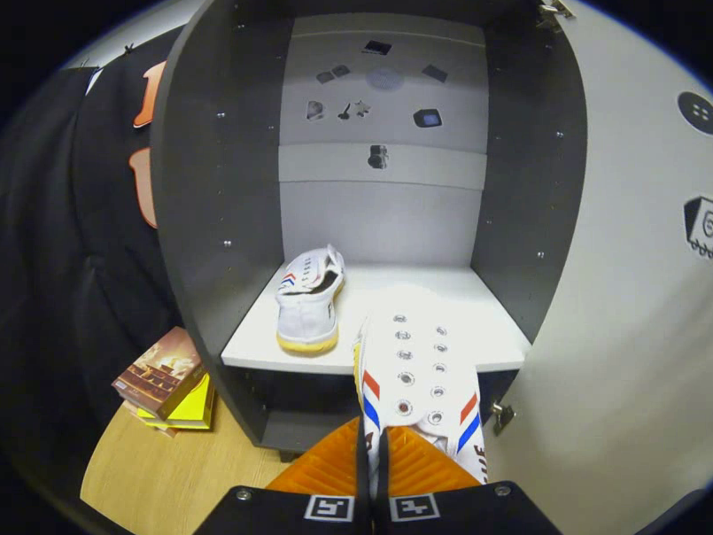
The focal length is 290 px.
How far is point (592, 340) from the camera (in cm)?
19.4
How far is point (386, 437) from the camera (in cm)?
12.2
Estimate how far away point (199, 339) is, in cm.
26.0
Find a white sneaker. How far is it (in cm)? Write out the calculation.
Position in the image: (308, 286)
Opposite edges: (276, 294), (333, 300)
Apparent size = √((333 - 276)² + (300 - 294)²) = 57 px
Real size ≈ 6.7 cm
Depth = focal length · real size / apparent size = 290 · 6.7 / 57 = 34.1 cm
